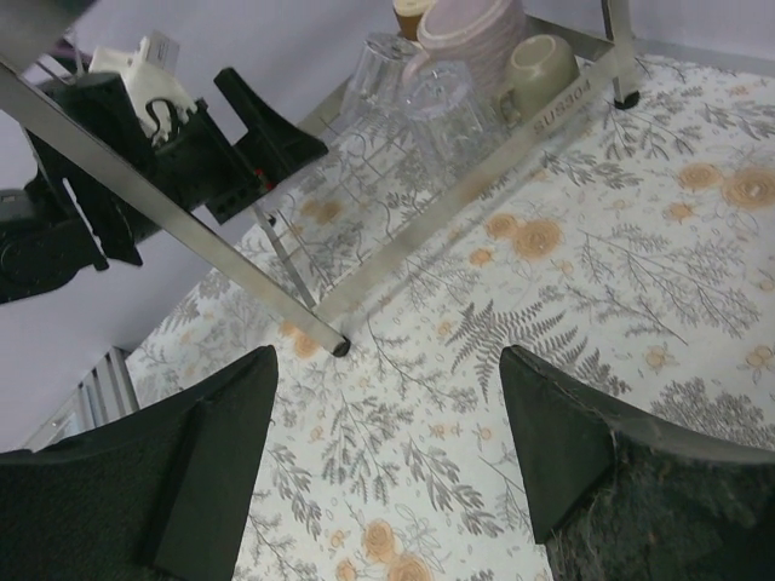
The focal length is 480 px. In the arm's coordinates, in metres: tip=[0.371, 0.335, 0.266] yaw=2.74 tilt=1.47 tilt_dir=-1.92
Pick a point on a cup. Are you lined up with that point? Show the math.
Cup: pixel (541, 67)
Where the gripper would land if it went straight down: (561, 494)
Gap right in the image ≈ 0.068 m (measured parallel to the ground, though from here the point appears left of the landing spot)
Gap up in the image ≈ 0.320 m
Image right, in the arm's axes = (cos(yaw), sin(yaw)) = (cos(2.74), sin(2.74)) = (-0.920, 0.391)
Image up, in the arm's axes = (-sin(yaw), cos(yaw)) = (-0.391, -0.920)
Move = gap right × image right + gap up × image up = 0.068 × (-0.920, 0.391) + 0.320 × (-0.391, -0.920) = (-0.188, -0.268) m
Goal = tip + move = (0.371, 0.335) + (-0.188, -0.268) = (0.183, 0.067) m
Distance to move = √((-0.188)² + (-0.268)²) = 0.327 m
Lined up (within 0.02 m)? 0.327 ≥ 0.02, so no
